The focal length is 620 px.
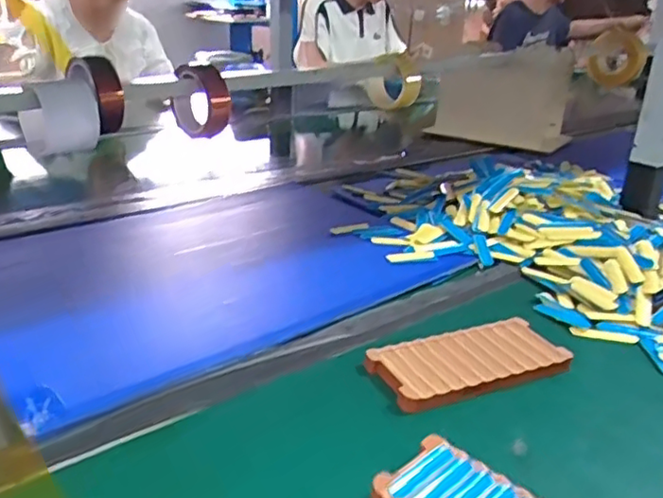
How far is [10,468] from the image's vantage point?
29.4cm

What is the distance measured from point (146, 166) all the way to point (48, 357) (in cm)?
133.8

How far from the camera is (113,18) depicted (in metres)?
1.876

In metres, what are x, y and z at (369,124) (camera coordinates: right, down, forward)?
(0.169, -0.558, 2.788)

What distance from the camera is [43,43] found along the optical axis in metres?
1.791

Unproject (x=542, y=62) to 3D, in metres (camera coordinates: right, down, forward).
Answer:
(0.457, -0.406, 1.363)

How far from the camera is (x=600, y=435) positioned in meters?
0.509

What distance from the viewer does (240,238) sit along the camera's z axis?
3.178 ft

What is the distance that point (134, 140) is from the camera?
79.05 inches

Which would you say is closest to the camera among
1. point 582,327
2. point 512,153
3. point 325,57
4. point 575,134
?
point 582,327

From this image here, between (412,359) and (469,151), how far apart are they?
96.7cm

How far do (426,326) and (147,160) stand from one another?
1.595 m

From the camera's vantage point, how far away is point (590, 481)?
1.517ft

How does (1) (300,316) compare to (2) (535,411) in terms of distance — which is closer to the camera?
(2) (535,411)

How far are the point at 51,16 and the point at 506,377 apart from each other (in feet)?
5.892

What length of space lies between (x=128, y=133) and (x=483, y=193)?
1.413 metres

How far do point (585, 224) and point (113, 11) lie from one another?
5.176 ft

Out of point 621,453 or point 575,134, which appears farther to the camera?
point 575,134

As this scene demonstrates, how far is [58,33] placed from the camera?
1827 millimetres

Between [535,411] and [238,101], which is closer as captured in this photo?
[535,411]

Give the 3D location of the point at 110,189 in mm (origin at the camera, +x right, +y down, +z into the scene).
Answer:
(-726, -194, 2006)

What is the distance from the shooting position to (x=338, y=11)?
254.2 centimetres

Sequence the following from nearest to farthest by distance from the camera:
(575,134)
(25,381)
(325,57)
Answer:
(25,381) < (575,134) < (325,57)
